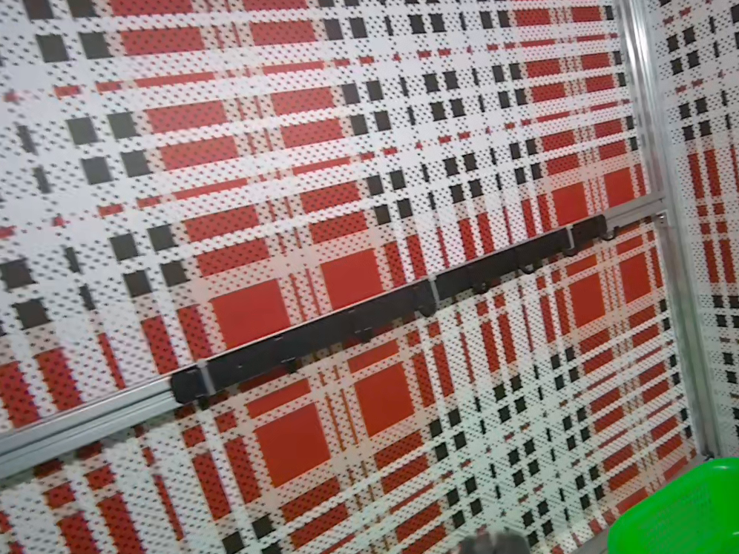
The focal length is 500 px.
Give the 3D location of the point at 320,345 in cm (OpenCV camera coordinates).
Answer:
(-4.7, 7.0, 56.9)

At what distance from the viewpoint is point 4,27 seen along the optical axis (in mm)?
511

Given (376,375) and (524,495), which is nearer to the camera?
(376,375)

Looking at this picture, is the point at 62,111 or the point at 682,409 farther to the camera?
the point at 682,409

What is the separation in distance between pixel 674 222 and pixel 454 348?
464mm

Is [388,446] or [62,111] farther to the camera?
[388,446]

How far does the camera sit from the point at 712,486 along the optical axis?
24.34 inches

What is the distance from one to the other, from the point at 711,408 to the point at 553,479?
360 millimetres

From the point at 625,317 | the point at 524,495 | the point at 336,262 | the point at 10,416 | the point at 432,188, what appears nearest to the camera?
the point at 10,416

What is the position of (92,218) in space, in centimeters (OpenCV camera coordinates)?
(-24.3, -5.0, 53.4)

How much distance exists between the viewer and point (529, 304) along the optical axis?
28.27 inches

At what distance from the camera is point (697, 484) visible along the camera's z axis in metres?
0.619

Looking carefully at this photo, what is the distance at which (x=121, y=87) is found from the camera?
1.766 feet

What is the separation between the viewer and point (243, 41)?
573 millimetres

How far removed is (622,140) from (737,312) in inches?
13.32

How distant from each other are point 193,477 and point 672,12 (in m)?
0.886

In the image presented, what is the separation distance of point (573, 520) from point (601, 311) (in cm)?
32.7

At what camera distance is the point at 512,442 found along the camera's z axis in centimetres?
72.3

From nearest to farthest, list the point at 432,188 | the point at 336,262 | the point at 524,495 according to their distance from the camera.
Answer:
the point at 336,262 < the point at 432,188 < the point at 524,495

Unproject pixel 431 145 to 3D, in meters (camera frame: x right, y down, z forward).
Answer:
(0.085, -0.159, 0.650)

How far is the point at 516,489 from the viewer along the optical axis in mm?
729

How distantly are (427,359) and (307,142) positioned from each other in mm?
291

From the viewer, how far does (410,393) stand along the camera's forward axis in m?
0.658
